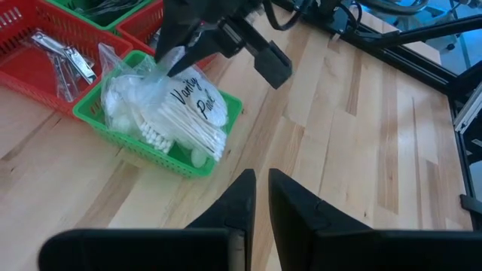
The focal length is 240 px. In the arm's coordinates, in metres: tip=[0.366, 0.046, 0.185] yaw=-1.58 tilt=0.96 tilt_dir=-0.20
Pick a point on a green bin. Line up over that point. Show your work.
Green bin: pixel (113, 129)
Going straight down, the gripper lands at: (205, 250)
Offset right in the picture ~ -0.110 m
Offset up in the picture ~ 0.096 m
Picture right, in the arm's axes = (cos(yaw), sin(yaw)) = (cos(-1.58), sin(-1.58)) = (-0.009, -1.000)
Picture up, in the arm's axes = (-sin(yaw), cos(yaw)) = (1.000, -0.009)
Move = offset right * picture right + offset up * picture up = -0.110 * (-0.009, -1.000) + 0.096 * (1.000, -0.009) = (0.097, 0.109) m
Target = tip + move = (0.366, 0.046) + (0.097, 0.109) = (0.463, 0.155) m
Length of the move = sqrt(0.097**2 + 0.109**2) = 0.146 m
Lined up already (within 0.02 m)? 0.146 >= 0.02, so no
